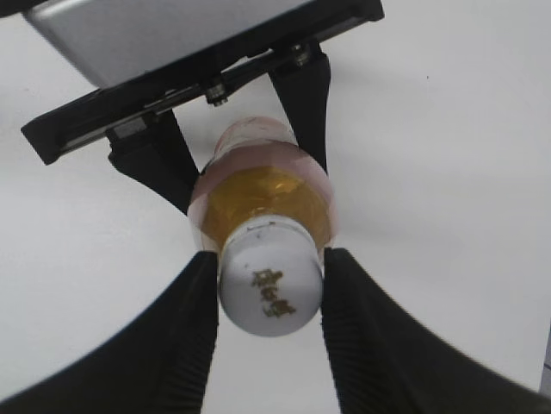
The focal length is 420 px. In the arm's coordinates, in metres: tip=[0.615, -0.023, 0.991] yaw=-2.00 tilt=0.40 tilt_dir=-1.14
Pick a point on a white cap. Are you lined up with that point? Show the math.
White cap: pixel (271, 287)
Where the gripper would land: (273, 280)
Offset right in the image ≈ -0.003 m
Offset up in the image ≈ 0.001 m
Image right, in the arm's axes = (cos(yaw), sin(yaw)) = (cos(-2.00), sin(-2.00)) = (-0.416, -0.909)
Image up, in the arm's axes = (-sin(yaw), cos(yaw)) = (0.909, -0.416)
Move = offset right × image right + offset up × image up = -0.003 × (-0.416, -0.909) + 0.001 × (0.909, -0.416) = (0.002, 0.002) m
Target = tip + move = (0.615, -0.023) + (0.002, 0.002) = (0.617, -0.021) m
Length of the move = √(0.002² + 0.002²) = 0.003 m
Lined up (within 0.02 m)? 0.003 < 0.02, so yes
